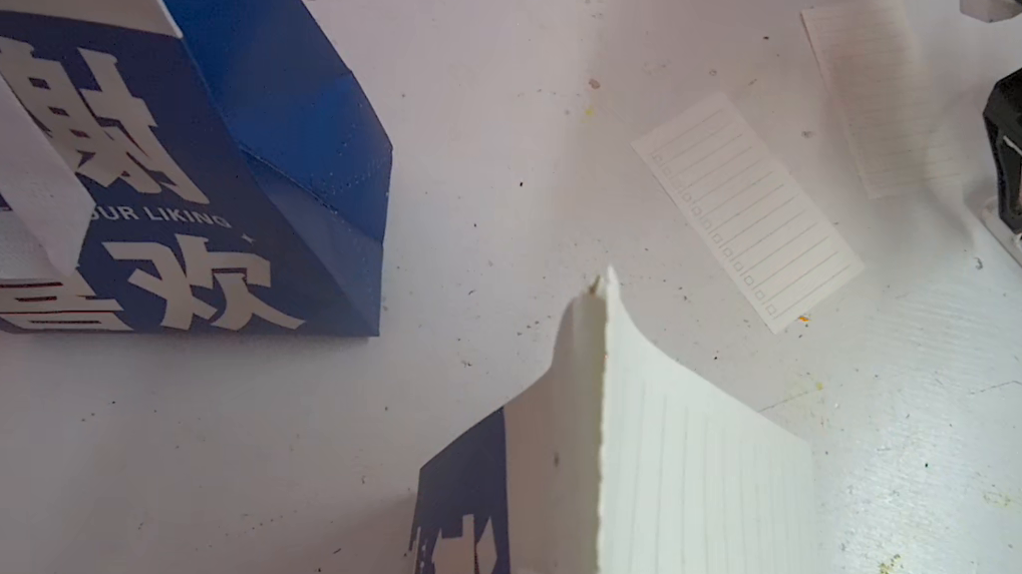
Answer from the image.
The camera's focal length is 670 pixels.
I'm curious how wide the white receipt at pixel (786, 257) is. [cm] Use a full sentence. The white receipt at pixel (786, 257) measures 6.6 centimetres across.
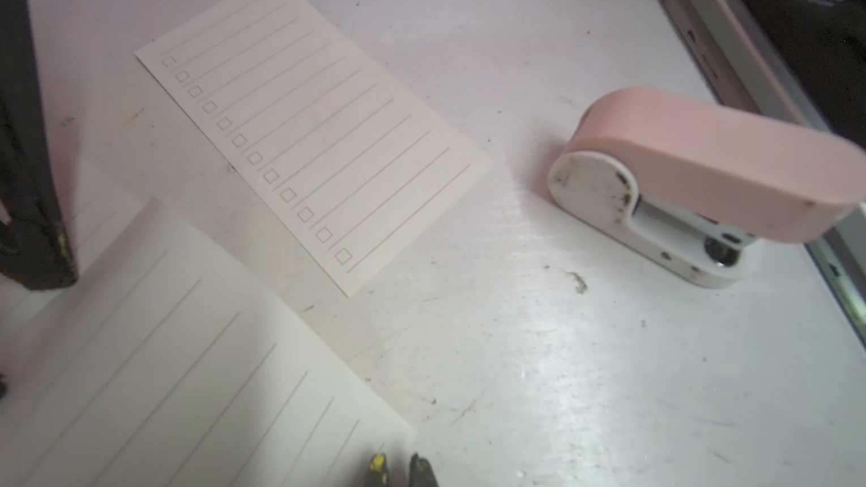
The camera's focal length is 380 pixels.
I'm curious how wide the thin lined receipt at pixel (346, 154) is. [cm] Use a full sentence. The thin lined receipt at pixel (346, 154) measures 6.8 centimetres across.
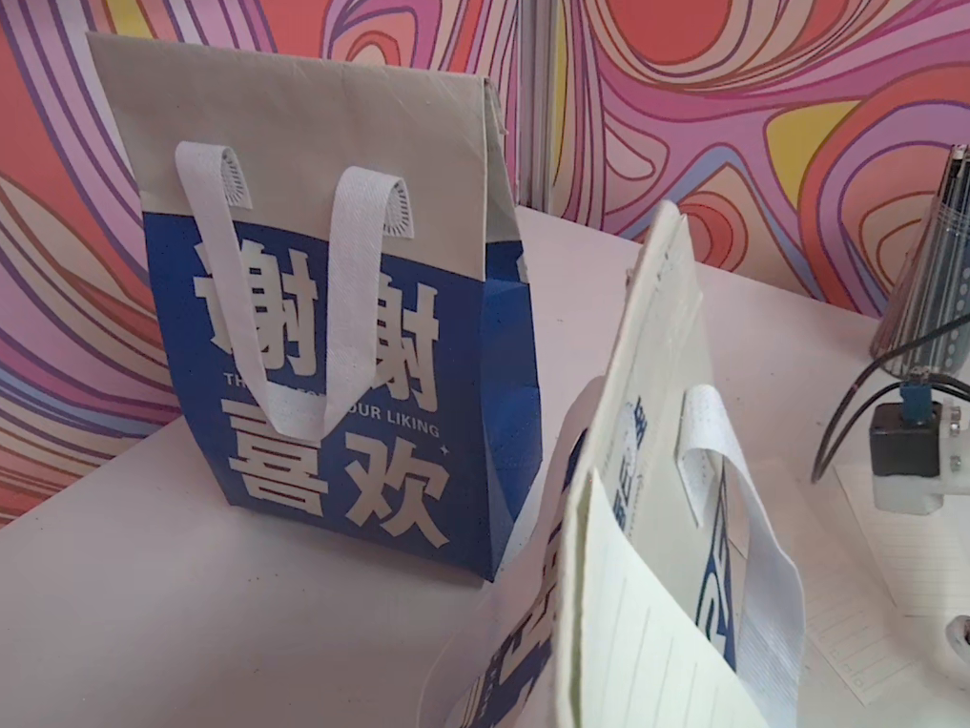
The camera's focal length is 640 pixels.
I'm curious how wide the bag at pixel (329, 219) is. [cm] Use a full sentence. The bag at pixel (329, 219) measures 20.6 centimetres across.
